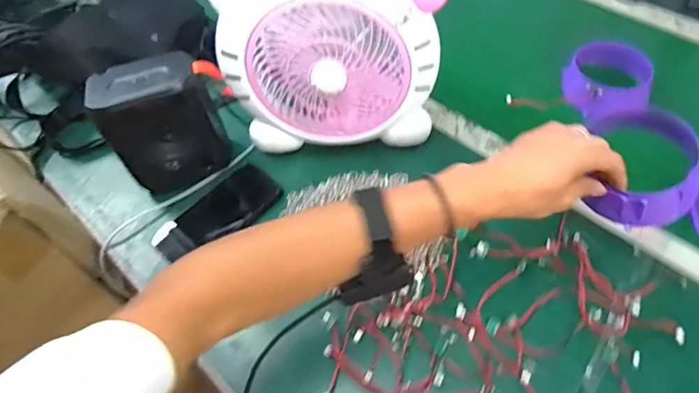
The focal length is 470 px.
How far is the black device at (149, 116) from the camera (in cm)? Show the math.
Edges: (127, 63), (183, 190)
Actual size ≈ 16.5 cm
Size in the image = √((183 − 127)² + (190 − 63)²) = 139 px
Depth = focal length × actual size / size in the image = 470 × 16.5 / 139 = 55.8 cm
